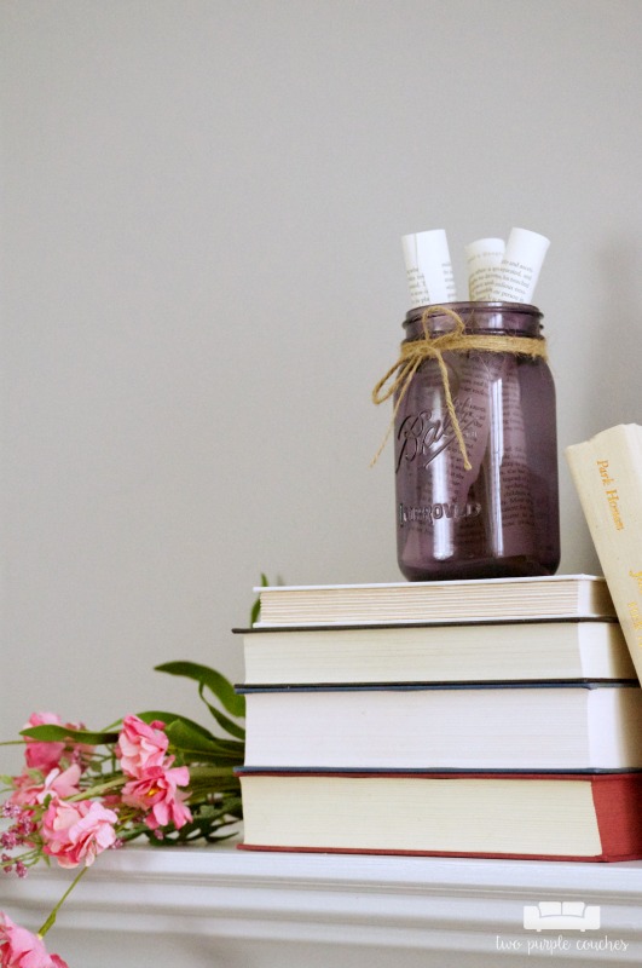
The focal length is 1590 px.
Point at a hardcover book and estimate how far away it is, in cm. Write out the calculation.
Location: (438, 652)
Endpoints: (246, 656), (626, 649)
Size in pixels = √((626 − 246)² + (656 − 649)²) = 380 px
True size ≈ 17.2 cm
Distance = focal length × true size ÷ size in pixels = 1590 × 17.2 ÷ 380 = 72.0 cm
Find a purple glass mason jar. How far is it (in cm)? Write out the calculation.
Location: (493, 445)
Endpoints: (474, 576), (481, 303)
Size in pixels = √((481 − 474)² + (576 − 303)²) = 273 px
True size ≈ 13.0 cm
Distance = focal length × true size ÷ size in pixels = 1590 × 13.0 ÷ 273 = 75.7 cm
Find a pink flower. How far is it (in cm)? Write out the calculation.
Location: (77, 831)
Endpoints: (42, 839), (116, 820)
Size in pixels = √((116 − 42)² + (839 − 820)²) = 76 px
True size ≈ 3.5 cm
Distance = focal length × true size ÷ size in pixels = 1590 × 3.5 ÷ 76 = 73.2 cm
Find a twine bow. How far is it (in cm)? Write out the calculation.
Location: (437, 352)
Endpoints: (372, 402), (542, 339)
Size in pixels = √((542 − 372)² + (402 − 339)²) = 181 px
True size ≈ 8.6 cm
Distance = focal length × true size ÷ size in pixels = 1590 × 8.6 ÷ 181 = 75.5 cm
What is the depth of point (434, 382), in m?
0.764
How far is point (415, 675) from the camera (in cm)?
72.2
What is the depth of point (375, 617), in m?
0.733
